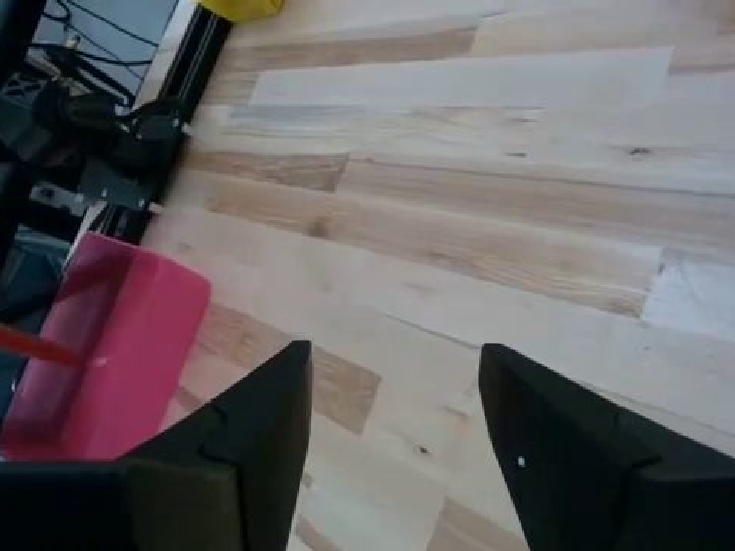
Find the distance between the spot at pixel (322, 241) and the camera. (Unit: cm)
43.9 cm
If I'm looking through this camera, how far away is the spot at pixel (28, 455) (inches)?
20.4 in
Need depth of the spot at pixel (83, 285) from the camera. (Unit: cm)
56.9 cm
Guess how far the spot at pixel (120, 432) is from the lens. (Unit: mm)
454 mm
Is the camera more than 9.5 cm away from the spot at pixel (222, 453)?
no
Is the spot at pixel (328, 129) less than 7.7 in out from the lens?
no
